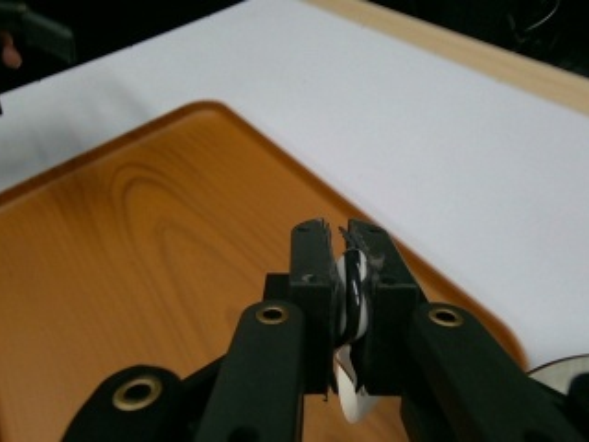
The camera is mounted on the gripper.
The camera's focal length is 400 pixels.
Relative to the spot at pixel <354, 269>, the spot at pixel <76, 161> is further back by 11.3 in.
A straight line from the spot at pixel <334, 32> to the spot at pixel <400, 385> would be 19.9 in long.
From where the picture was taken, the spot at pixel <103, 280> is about 11.4 in away.
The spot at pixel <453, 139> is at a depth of 13.8 in.
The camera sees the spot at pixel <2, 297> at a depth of 11.4 in.
